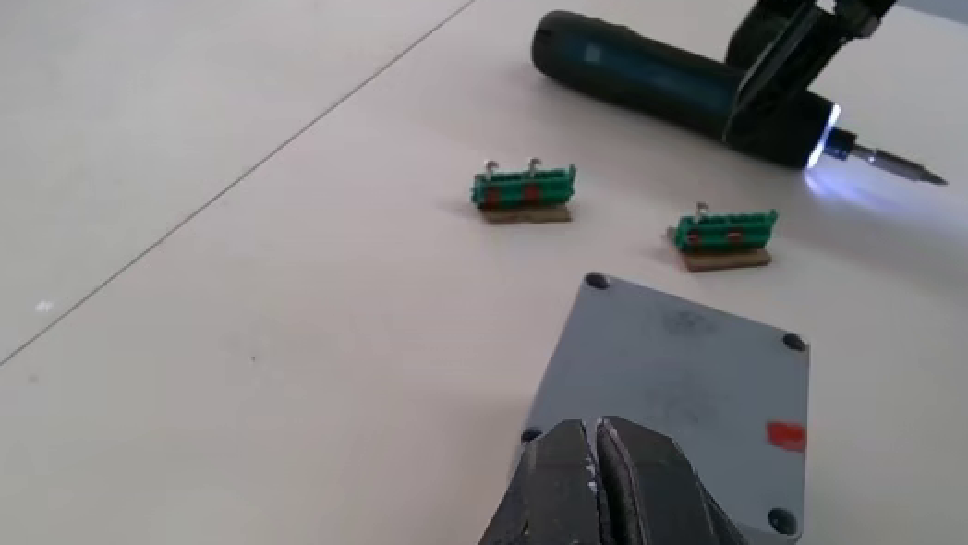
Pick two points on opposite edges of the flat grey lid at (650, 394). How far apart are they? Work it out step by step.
Actual size ≈ 7.2 cm
Endpoints: (553, 354), (805, 459)
Apparent size = √((805 - 553)² + (459 - 354)²) = 273 px
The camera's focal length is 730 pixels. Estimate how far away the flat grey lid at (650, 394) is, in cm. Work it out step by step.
Distance = focal length × actual size / apparent size = 730 × 7.2 / 273 = 19.3 cm
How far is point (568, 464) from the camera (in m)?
0.077
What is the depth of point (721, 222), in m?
0.320
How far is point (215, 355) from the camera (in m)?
0.264
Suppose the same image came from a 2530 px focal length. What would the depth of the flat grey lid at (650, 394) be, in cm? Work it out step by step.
Distance = focal length × actual size / apparent size = 2530 × 7.2 / 273 = 66.7 cm
